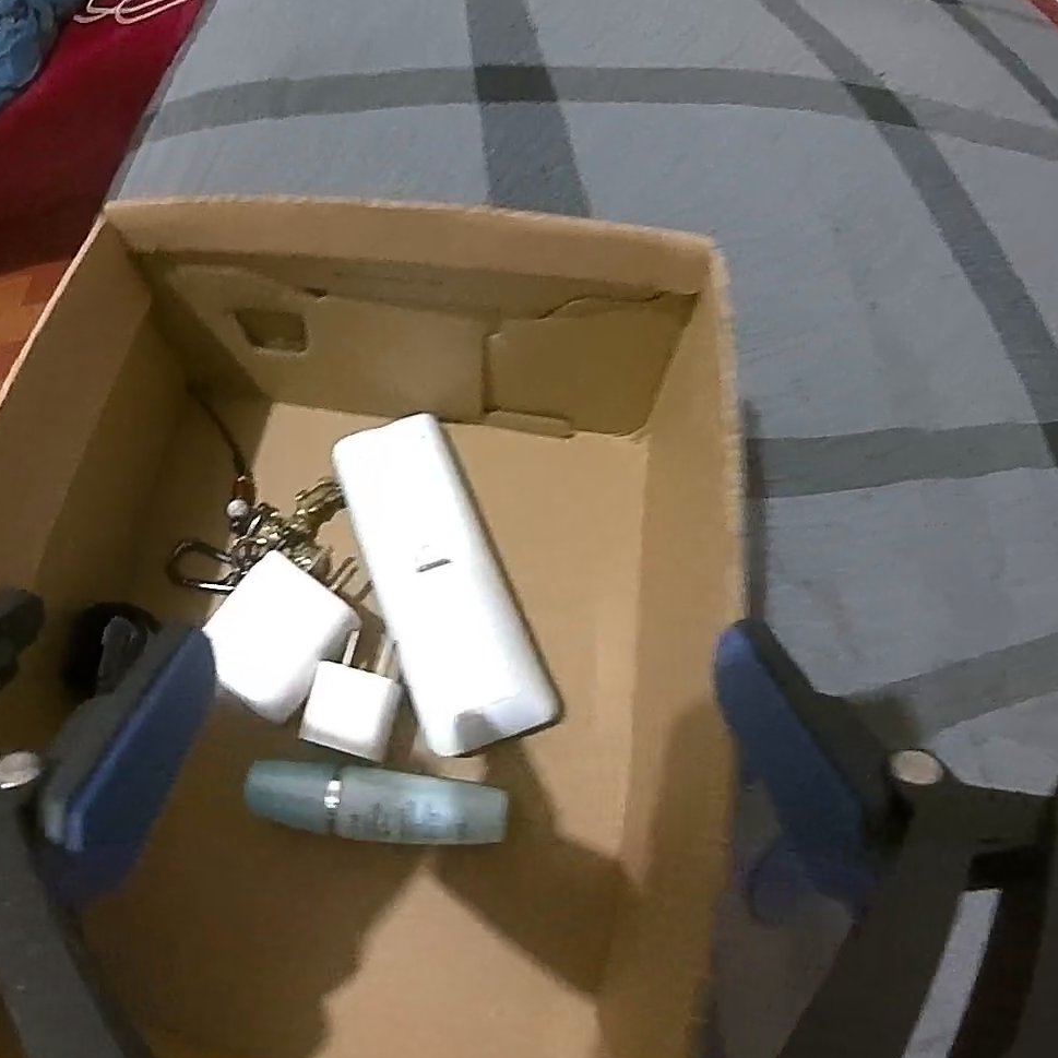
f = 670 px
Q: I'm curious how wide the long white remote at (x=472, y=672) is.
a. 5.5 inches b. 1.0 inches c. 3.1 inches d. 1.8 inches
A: d.
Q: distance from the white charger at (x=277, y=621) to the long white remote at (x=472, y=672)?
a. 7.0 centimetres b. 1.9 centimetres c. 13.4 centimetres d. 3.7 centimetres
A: a.
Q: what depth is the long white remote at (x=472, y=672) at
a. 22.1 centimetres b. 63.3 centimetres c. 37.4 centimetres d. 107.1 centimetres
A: a.
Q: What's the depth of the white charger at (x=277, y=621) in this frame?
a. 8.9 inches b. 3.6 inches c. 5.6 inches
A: a.
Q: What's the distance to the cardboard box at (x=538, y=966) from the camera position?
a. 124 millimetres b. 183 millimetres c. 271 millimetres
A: b.
